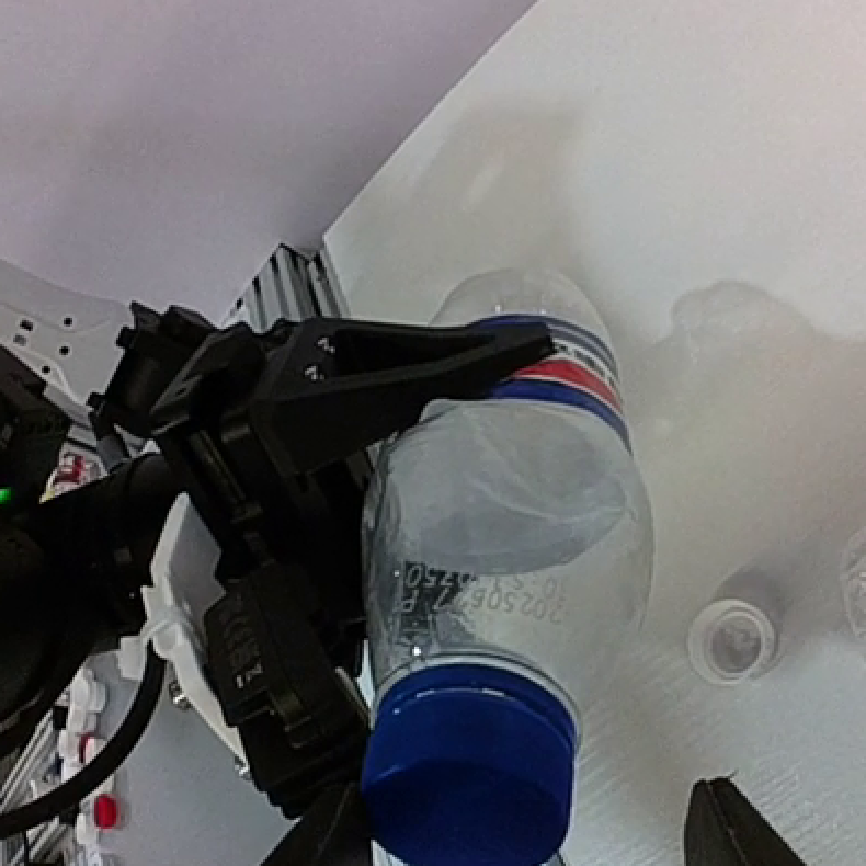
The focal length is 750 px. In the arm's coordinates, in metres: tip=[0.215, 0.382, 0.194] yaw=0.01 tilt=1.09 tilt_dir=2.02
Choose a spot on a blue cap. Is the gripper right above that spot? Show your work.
Blue cap: pixel (468, 761)
Where the gripper would land: (527, 821)
Error right in the image ~ -0.001 m
Error up in the image ~ 0.008 m
Image right, in the arm's axes = (cos(yaw), sin(yaw)) = (cos(0.01), sin(0.01)) = (1.000, 0.010)
Image up, in the arm's axes = (-sin(yaw), cos(yaw)) = (-0.010, 1.000)
Move = error right * image right + error up * image up = -0.001 * (1.000, 0.010) + 0.008 * (-0.010, 1.000) = (-0.001, 0.008) m
Target = tip + move = (0.215, 0.382) + (-0.001, 0.008) = (0.214, 0.390) m
Length of the move = sqrt((-0.001)**2 + 0.008**2) = 0.008 m
Lined up (within 0.02 m)? 0.008 < 0.02, so yes
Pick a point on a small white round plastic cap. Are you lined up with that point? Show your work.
Small white round plastic cap: pixel (731, 641)
Where the gripper would land: (527, 821)
Error right in the image ~ -0.048 m (measured parallel to the ground, though from here the point appears right of the landing spot)
Error up in the image ~ 0.060 m
Image right, in the arm's axes = (cos(yaw), sin(yaw)) = (cos(0.01), sin(0.01)) = (1.000, 0.010)
Image up, in the arm's axes = (-sin(yaw), cos(yaw)) = (-0.010, 1.000)
Move = error right * image right + error up * image up = -0.048 * (1.000, 0.010) + 0.060 * (-0.010, 1.000) = (-0.049, 0.060) m
Target = tip + move = (0.215, 0.382) + (-0.049, 0.060) = (0.166, 0.442) m
Length of the move = sqrt((-0.049)**2 + 0.060**2) = 0.077 m
Lined up (within 0.02 m)? 0.077 >= 0.02, so no
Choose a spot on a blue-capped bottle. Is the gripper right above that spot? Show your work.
Blue-capped bottle: pixel (507, 516)
Where the gripper would land: (527, 821)
Error right in the image ~ -0.022 m
Error up in the image ~ 0.058 m
Image right, in the arm's axes = (cos(yaw), sin(yaw)) = (cos(0.01), sin(0.01)) = (1.000, 0.010)
Image up, in the arm's axes = (-sin(yaw), cos(yaw)) = (-0.010, 1.000)
Move = error right * image right + error up * image up = -0.022 * (1.000, 0.010) + 0.058 * (-0.010, 1.000) = (-0.023, 0.058) m
Target = tip + move = (0.215, 0.382) + (-0.023, 0.058) = (0.192, 0.440) m
Length of the move = sqrt((-0.023)**2 + 0.058**2) = 0.062 m
Lined up (within 0.02 m)? 0.062 >= 0.02, so no
